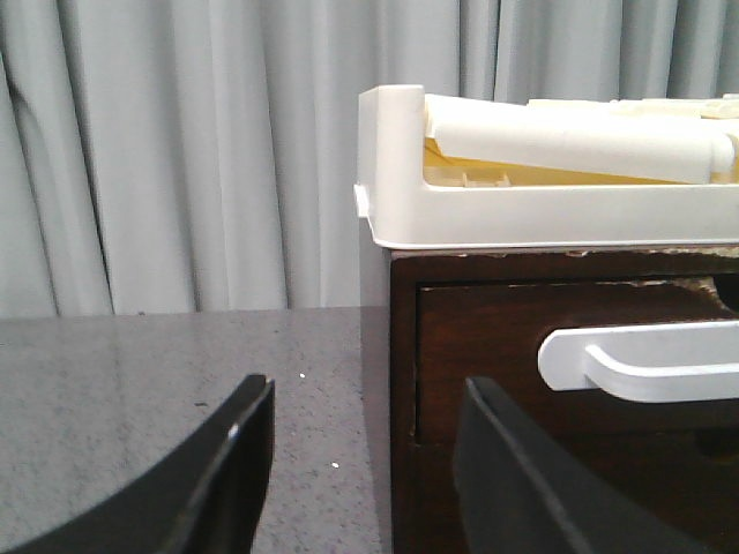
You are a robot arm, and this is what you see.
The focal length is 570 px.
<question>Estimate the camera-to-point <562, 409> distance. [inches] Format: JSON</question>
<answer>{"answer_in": 10.8}</answer>
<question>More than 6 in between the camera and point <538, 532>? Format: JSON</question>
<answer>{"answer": false}</answer>
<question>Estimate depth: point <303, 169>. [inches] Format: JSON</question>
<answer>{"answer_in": 30.9}</answer>
